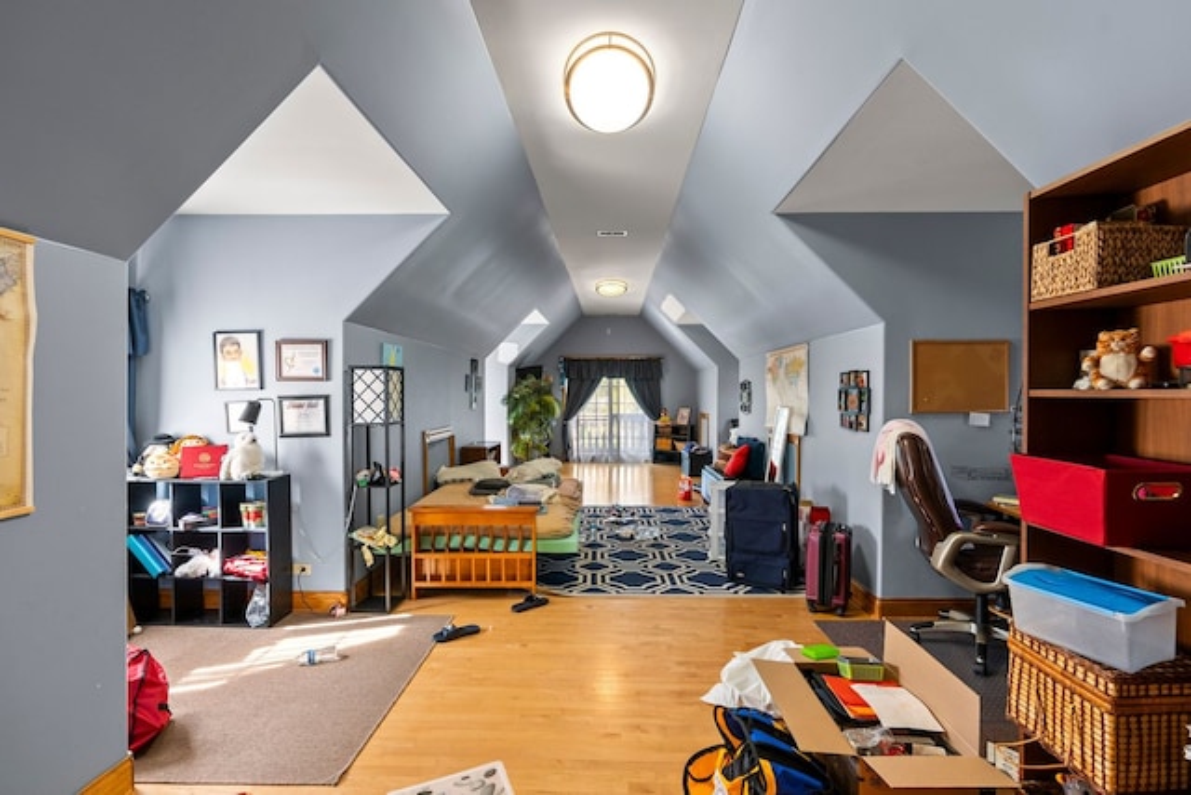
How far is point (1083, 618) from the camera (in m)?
1.115
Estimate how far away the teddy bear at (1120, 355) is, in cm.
125.3
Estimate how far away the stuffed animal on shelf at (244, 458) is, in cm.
340.0
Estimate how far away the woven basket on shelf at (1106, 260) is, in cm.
119.5
